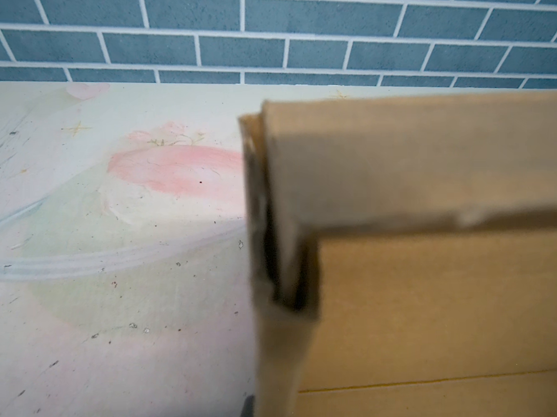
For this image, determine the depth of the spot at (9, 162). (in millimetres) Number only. 261
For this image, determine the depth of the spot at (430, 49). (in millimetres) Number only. 469
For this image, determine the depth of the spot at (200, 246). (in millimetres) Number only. 210
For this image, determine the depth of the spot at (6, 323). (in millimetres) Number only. 155
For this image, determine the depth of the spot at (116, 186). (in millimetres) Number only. 250
